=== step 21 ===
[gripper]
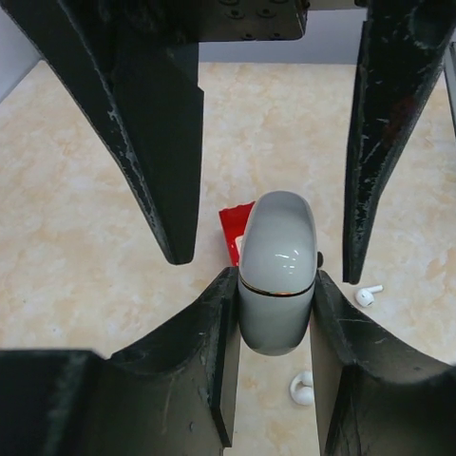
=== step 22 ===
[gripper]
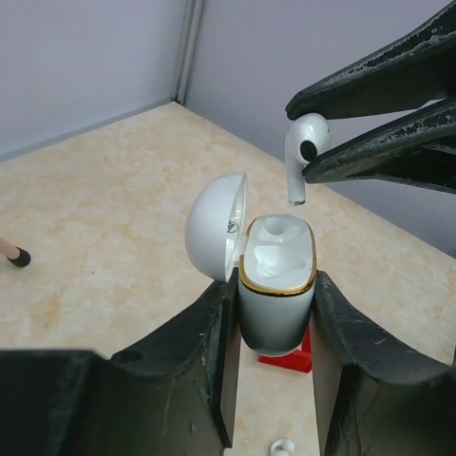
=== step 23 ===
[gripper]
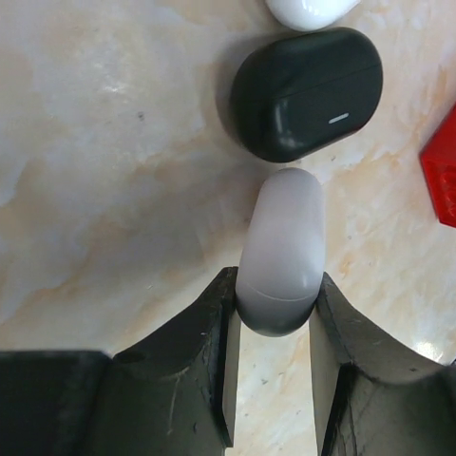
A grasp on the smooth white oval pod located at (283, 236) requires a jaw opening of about 2.3 centimeters.
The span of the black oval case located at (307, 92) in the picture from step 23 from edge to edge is 3.8 centimeters.
